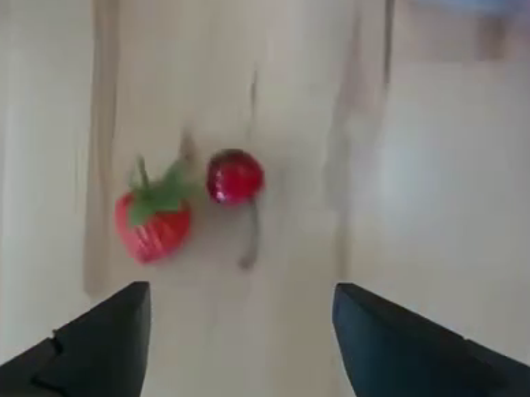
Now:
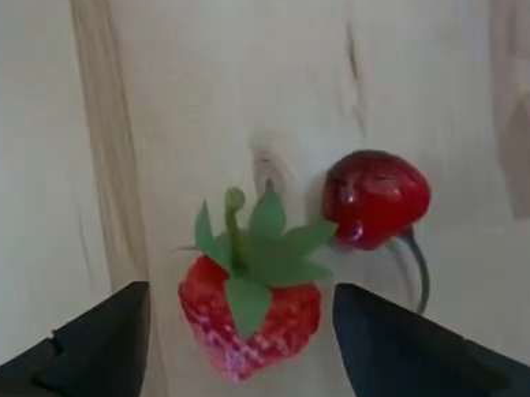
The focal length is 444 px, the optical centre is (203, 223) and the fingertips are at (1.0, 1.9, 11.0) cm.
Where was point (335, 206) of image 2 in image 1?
[208, 175]
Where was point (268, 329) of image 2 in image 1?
[152, 235]
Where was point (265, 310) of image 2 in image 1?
[151, 224]
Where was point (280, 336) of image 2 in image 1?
[158, 240]
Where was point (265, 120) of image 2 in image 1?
[193, 114]
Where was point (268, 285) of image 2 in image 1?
[156, 210]
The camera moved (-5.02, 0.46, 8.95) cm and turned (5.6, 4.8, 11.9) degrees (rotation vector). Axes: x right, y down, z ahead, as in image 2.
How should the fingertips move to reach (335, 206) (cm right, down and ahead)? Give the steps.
In image 1: (208, 175)
Lens distortion: small
Corrected for the turn = (208, 175) rotated by (-5.6, -4.8, -11.9) degrees = (166, 222)
Parallax in x = 166 - 335 = -169 px
Pixels from centre = 166 - 203 = -37 px
Depth = (focal length · move right - pixels from centre · move ahead) / parallax = (444 · (-5.02) - (-37) · 8.95) / (-169) = (-2228.88 - (-331.15)) / (-169) = -1897.73 / (-169) = 11.2 cm
Right of the camera = (x - centre x) · depth / focal length = (335 - 203) · 11.2 / 444 = 3.3 cm
Down from the camera = (y - centre y) · depth / focal length = (206 - 223) · 11.2 / 444 = -0.4 cm
Offset = (right, down, depth) - fingertips = (3.3, -0.4, 11.2) - (1.0, 1.9, 11.0) = (2.3, -2.3, 0.2) cm
If I closed now, would that point be between the fingertips? no
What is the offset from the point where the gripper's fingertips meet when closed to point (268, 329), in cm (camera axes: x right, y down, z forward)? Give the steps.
In image 1: (152, 235)
Lens distortion: small
Corrected for the turn = (152, 235) rotated by (-5.6, -4.8, -11.9) degrees = (122, 293)
Parallax in x = 122 - 268 = -146 px
Pixels from centre = 122 - 203 = -81 px
Depth = (focal length · move right - pixels from centre · move ahead) / parallax = (444 · (-5.02) - (-81) · 8.95) / (-146) = (-2228.88 - (-724.95)) / (-146) = -1503.93 / (-146) = 10.3 cm
Right of the camera = (x - centre x) · depth / focal length = (268 - 203) · 10.3 / 444 = 1.5 cm
Down from the camera = (y - centre y) · depth / focal length = (329 - 223) · 10.3 / 444 = 2.5 cm
Offset = (right, down, depth) - fingertips = (1.5, 2.5, 10.3) - (1.0, 1.9, 11.0) = (0.5, 0.6, -0.7) cm
If I closed now, would that point be between the fingertips? yes
